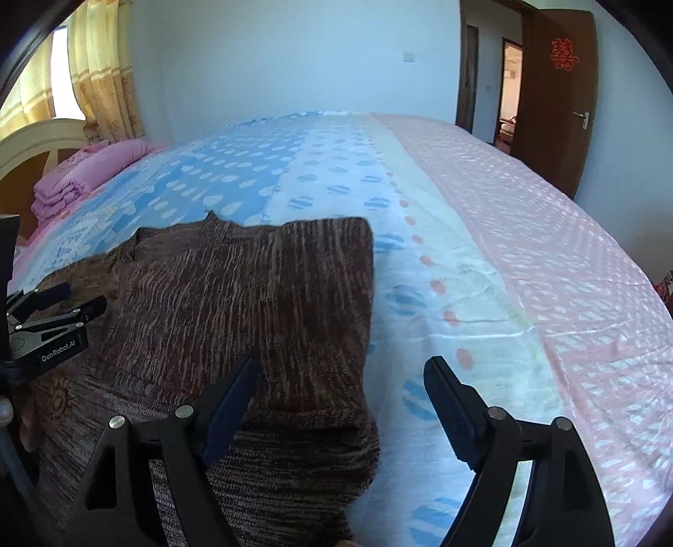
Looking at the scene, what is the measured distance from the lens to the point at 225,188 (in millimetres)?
344

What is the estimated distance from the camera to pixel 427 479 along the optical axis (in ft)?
0.31

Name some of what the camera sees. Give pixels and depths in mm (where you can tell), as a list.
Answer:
- sweater [252,303]: 169 mm
- brown door [555,96]

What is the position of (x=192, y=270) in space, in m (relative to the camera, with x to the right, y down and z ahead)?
(-0.128, -0.017, 0.198)

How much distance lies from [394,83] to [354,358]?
2161 mm

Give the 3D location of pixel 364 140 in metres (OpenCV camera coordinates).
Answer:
(0.056, -0.338, 0.513)

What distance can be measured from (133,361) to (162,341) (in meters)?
0.03

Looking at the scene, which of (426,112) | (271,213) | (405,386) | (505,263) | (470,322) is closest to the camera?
(405,386)

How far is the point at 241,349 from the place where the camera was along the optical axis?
0.14 metres

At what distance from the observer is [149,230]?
0.874 feet

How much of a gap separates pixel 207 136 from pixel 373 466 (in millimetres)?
1169

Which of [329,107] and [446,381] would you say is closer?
[446,381]

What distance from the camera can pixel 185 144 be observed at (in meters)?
0.77

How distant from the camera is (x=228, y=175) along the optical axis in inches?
15.28

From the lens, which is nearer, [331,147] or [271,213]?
[271,213]

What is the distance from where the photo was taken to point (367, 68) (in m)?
1.41

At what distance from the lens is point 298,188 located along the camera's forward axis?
12.41 inches

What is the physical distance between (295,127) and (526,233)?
744mm
